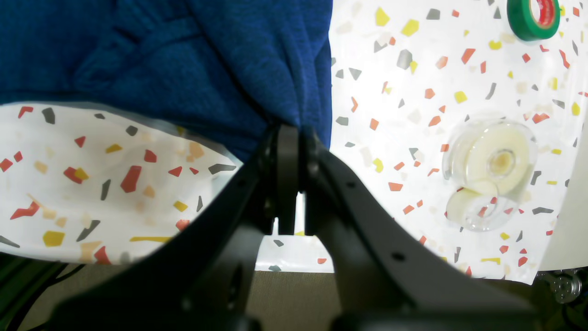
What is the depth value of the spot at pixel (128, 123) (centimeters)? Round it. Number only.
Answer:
17
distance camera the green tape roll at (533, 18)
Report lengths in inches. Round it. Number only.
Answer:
8
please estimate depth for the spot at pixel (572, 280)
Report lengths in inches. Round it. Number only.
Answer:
21
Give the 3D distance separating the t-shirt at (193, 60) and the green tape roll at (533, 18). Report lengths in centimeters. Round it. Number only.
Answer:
27
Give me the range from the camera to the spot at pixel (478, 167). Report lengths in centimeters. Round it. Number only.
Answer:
22
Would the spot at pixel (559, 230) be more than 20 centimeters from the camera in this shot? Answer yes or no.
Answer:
yes
